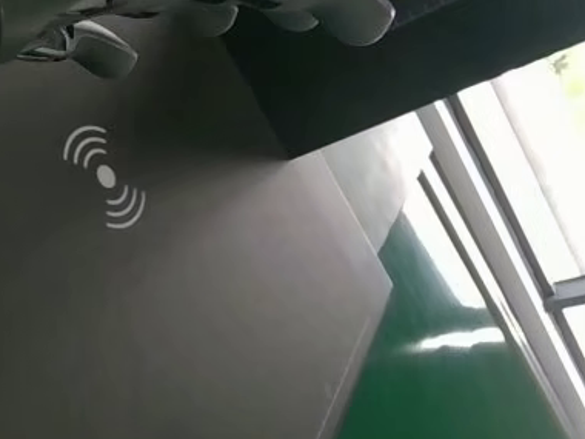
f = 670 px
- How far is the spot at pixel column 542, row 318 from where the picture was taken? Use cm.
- 314.2 centimeters
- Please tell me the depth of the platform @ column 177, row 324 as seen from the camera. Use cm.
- 32.7 centimeters
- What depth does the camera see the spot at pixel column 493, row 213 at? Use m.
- 2.999 meters
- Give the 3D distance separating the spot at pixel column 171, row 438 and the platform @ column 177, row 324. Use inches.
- 2.1 inches
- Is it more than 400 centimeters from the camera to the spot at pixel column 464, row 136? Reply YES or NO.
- NO
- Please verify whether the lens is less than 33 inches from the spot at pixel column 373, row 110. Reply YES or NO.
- YES
